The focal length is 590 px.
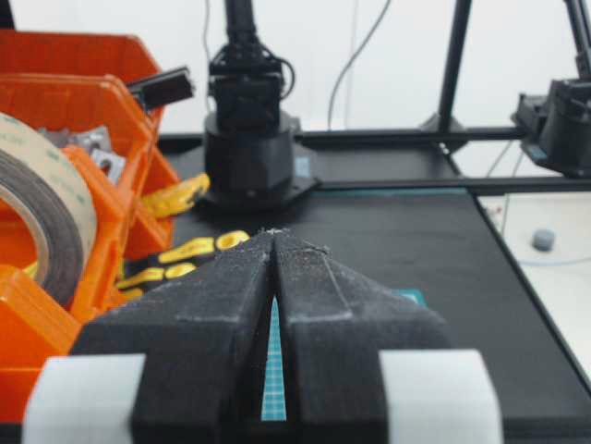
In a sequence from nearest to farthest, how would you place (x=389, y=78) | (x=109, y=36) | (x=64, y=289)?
(x=64, y=289) → (x=109, y=36) → (x=389, y=78)

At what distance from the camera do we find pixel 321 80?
1.477m

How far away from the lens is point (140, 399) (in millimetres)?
65

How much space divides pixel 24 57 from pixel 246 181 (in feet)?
1.153

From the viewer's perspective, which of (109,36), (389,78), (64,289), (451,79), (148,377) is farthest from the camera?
(389,78)

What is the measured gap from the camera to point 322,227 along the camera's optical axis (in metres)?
0.746

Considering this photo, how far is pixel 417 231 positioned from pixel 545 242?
4.311 feet

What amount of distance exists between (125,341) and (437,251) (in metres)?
0.670

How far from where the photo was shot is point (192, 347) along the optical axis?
0.072 metres

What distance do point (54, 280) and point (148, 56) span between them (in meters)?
0.263

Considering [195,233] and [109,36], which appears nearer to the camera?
[109,36]

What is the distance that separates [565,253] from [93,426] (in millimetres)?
2035

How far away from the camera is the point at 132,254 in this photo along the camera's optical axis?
45.0cm

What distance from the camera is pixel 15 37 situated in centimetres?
46.2

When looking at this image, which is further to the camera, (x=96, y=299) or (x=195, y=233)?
(x=195, y=233)

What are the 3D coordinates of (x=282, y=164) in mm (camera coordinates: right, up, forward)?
(-4, 72, 785)

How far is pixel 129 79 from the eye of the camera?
1.584ft

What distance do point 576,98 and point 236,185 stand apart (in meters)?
0.479

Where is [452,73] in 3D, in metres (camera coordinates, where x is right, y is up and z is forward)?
(0.259, 0.224, 0.909)

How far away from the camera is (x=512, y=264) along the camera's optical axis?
69.3cm

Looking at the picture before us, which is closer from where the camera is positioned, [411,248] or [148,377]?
[148,377]

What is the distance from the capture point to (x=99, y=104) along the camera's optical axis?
0.384 m

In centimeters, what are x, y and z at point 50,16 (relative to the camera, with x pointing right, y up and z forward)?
(-55.2, 47.6, 137.8)
